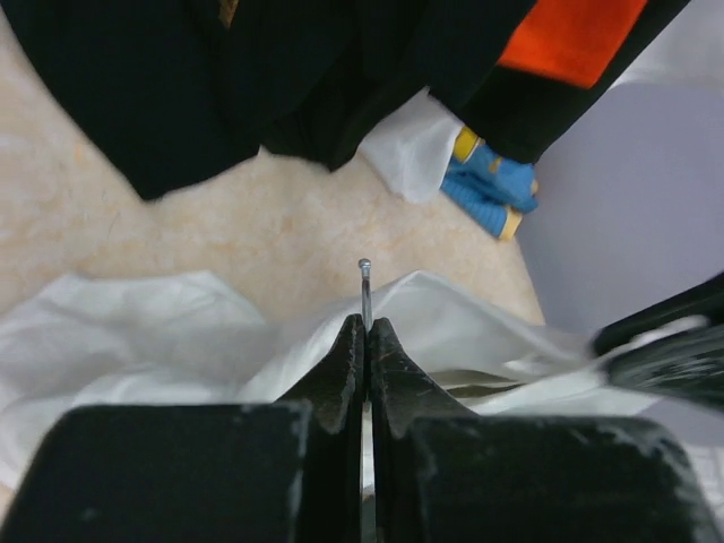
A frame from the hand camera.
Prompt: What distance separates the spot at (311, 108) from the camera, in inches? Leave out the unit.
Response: 19.5

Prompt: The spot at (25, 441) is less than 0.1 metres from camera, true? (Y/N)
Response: N.

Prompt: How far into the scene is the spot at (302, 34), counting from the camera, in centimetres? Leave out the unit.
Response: 33.5

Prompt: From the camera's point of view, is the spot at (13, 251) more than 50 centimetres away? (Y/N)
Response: N.

